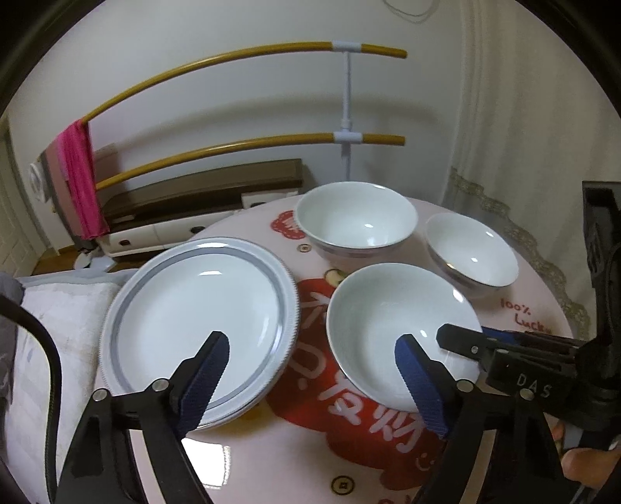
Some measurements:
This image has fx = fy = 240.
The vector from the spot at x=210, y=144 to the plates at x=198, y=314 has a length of 55.0 inches.
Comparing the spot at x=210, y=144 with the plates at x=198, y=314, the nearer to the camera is the plates at x=198, y=314.
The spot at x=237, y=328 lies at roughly 8.5 inches from the camera.
